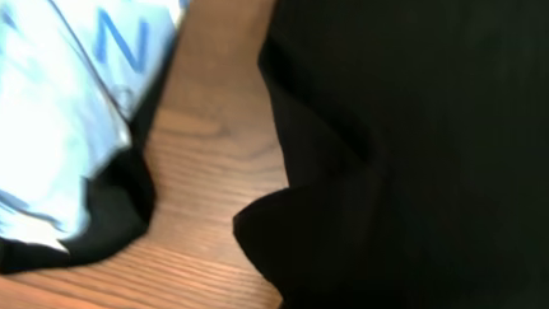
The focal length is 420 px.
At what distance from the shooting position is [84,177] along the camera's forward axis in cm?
30.3

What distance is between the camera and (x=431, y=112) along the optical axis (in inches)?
10.73

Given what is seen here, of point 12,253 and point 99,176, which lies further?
point 12,253

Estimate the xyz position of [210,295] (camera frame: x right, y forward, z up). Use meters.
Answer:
(-0.055, 0.364, -0.124)

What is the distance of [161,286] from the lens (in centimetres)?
36.8

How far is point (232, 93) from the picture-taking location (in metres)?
0.293

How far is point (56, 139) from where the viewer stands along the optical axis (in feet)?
0.971

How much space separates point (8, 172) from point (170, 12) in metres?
0.172

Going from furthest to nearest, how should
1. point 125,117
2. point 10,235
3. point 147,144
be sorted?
point 10,235 > point 147,144 > point 125,117

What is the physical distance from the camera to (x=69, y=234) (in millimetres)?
336

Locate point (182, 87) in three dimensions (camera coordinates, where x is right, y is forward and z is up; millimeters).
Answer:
(-63, 297, 47)

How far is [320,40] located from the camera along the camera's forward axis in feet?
0.890

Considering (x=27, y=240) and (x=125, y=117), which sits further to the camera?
(x=27, y=240)

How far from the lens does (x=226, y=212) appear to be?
330 mm

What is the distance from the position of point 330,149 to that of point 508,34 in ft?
0.446

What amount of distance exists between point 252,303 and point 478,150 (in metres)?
0.225

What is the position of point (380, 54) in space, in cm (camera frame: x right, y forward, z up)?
(6.9, 26.7, 6.6)

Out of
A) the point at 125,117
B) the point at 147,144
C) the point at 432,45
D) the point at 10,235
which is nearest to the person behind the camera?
the point at 432,45

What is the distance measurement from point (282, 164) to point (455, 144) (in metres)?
0.123

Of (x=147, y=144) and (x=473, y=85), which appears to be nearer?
(x=473, y=85)

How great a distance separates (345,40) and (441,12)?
6.2 centimetres

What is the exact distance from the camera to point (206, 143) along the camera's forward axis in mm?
310

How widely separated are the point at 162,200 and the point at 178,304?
10.5 cm
